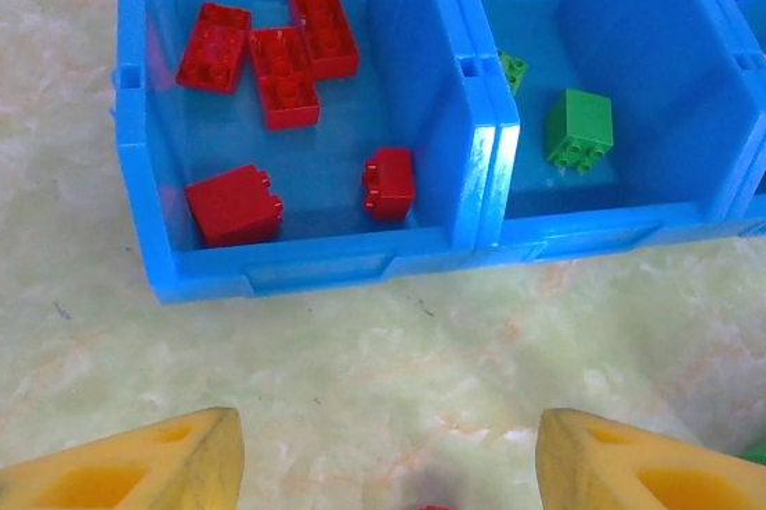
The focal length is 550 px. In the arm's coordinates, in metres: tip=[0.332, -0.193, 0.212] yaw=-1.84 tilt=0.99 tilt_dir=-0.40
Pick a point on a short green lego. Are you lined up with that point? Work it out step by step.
Short green lego: pixel (581, 118)
Spot straight below the gripper: (312, 468)
Gap right in the image ≈ 0.152 m
Gap up in the image ≈ 0.207 m
Image right, in the arm's axes = (cos(yaw), sin(yaw)) = (cos(-1.84), sin(-1.84)) = (-0.266, -0.964)
Image up, in the arm's axes = (-sin(yaw), cos(yaw)) = (0.964, -0.266)
Move = gap right × image right + gap up × image up = 0.152 × (-0.266, -0.964) + 0.207 × (0.964, -0.266) = (0.159, -0.202) m
New position = tip + move = (0.332, -0.193) + (0.159, -0.202) = (0.491, -0.395) m
Distance to move = √(0.159² + (-0.202)²) = 0.257 m
Lined up (within 0.02 m)? 0.257 ≥ 0.02, so no
